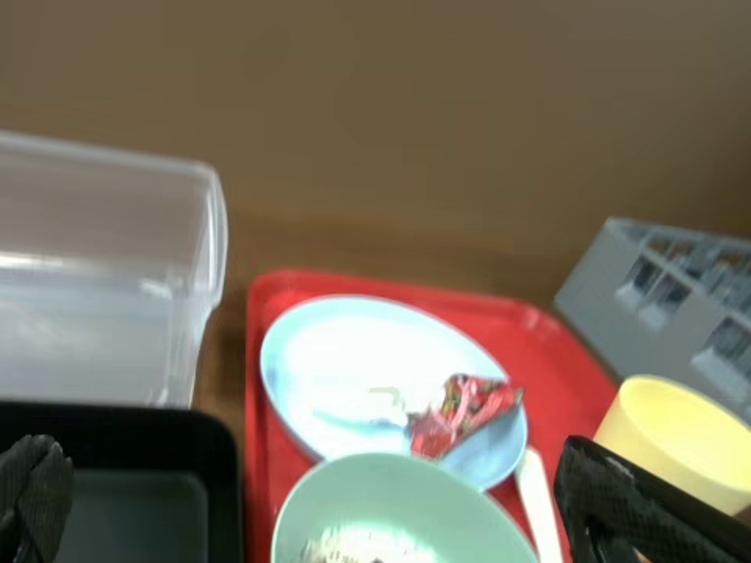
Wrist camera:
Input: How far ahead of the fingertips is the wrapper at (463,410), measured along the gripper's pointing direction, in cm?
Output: 20 cm.
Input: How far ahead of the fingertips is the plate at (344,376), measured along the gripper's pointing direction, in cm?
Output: 23 cm.
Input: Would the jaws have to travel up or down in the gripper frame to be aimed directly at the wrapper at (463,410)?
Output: Down.
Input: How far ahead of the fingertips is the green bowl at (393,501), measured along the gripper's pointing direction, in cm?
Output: 12 cm.
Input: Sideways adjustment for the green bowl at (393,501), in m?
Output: Right 0.04 m.
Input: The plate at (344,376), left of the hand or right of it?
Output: Right.
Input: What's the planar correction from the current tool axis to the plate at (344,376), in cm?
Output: Right 2 cm / down 15 cm.
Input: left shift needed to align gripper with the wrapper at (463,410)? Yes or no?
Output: No.
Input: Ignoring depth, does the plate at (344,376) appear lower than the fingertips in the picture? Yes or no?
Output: No.
